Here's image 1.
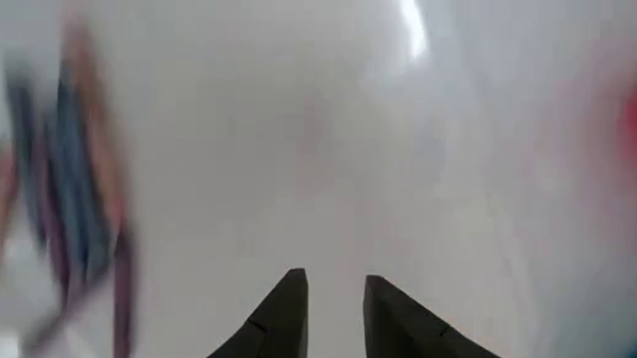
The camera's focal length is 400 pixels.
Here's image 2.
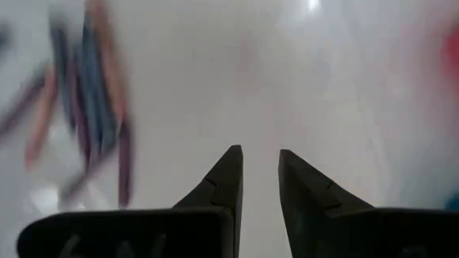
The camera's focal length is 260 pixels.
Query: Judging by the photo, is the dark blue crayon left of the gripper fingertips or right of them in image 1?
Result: left
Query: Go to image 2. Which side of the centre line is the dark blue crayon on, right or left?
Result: left
